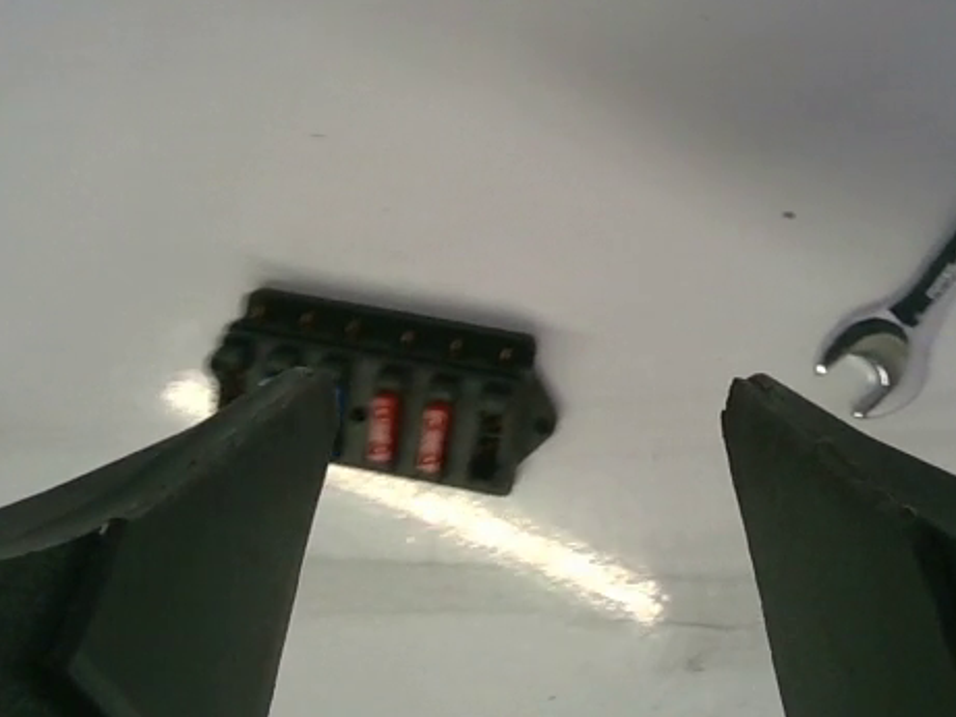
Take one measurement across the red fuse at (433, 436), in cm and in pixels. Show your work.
Real span ≈ 2.2 cm
Endpoints: (428, 476), (439, 400)
Span in the image = √((439 - 428)² + (476 - 400)²) = 77 px
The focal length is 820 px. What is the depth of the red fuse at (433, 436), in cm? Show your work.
Depth = focal length · real span / span in the image = 820 · 2.2 / 77 = 23.4 cm
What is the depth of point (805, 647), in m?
0.11
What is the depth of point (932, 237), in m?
0.24
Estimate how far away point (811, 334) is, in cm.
25.2
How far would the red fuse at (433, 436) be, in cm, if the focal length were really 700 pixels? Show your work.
Depth = focal length · real span / span in the image = 700 · 2.2 / 77 = 20.0 cm
